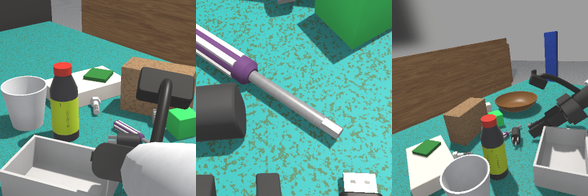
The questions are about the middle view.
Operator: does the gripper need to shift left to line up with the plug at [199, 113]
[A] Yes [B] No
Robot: [A] Yes
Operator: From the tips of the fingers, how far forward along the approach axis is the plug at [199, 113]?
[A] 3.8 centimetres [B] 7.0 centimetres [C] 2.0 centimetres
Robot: [C] 2.0 centimetres
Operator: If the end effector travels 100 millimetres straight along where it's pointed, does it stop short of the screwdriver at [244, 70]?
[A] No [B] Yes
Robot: [A] No
